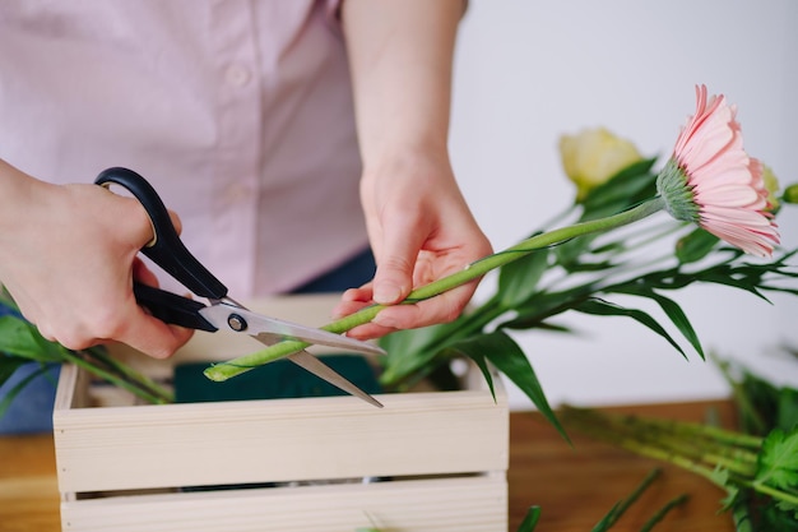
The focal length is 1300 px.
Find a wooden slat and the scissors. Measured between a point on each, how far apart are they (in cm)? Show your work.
Wooden slat: pixel (279, 440), depth ~ 72.1 cm
Scissors: pixel (217, 292), depth ~ 71.8 cm
Gap in the image plane ~ 8.9 cm
Depth gap = 72.1 - 71.8 = 0.3 cm
Total distance = sqrt(gap in the image plane**2 + depth gap**2) = sqrt(8.9**2 + 0.3**2) = 8.9 cm
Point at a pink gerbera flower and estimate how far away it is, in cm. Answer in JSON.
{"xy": [718, 179], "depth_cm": 62.2}
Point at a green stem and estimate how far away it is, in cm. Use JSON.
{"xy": [442, 285], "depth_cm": 68.7}
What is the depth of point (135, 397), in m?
0.820
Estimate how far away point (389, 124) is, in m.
0.822
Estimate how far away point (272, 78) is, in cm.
89.6
